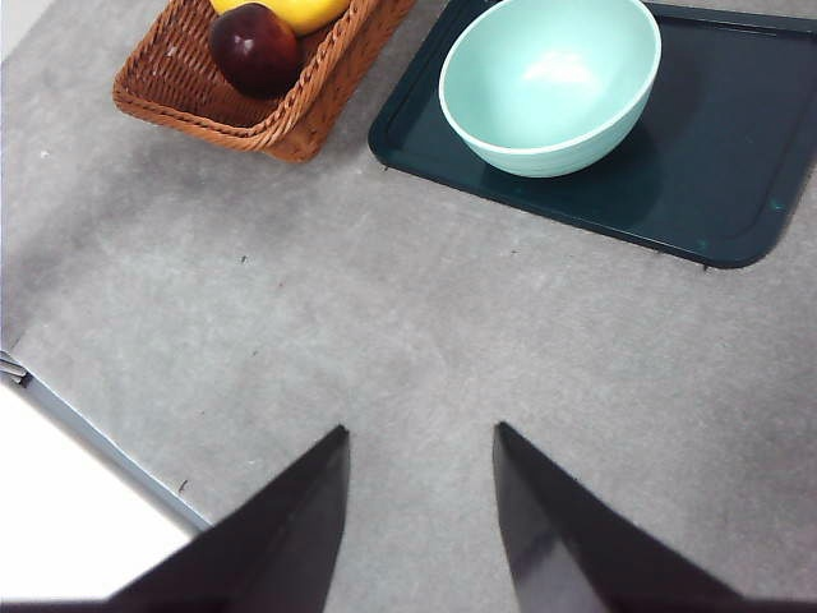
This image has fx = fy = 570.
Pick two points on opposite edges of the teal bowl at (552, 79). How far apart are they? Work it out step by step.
Actual size ~ 11.4 cm
Opposite edges: (438, 89), (651, 89)
Size in the image = 651 - 438 = 213 px
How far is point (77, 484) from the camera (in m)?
0.387
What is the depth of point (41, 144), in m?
0.564
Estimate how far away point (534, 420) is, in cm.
30.2
